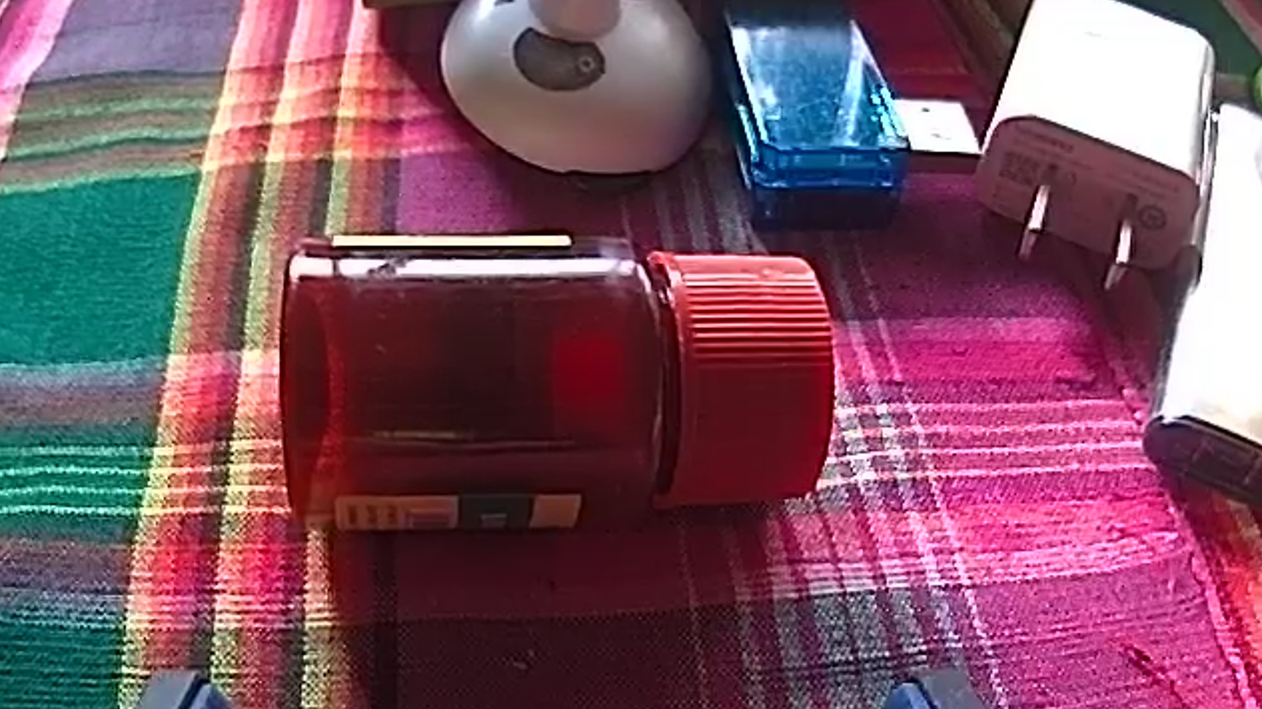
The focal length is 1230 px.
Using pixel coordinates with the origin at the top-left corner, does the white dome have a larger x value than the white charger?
no
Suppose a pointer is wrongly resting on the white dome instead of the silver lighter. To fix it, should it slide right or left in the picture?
right
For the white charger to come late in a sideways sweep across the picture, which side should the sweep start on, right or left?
left
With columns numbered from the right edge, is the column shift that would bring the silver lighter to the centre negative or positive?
positive
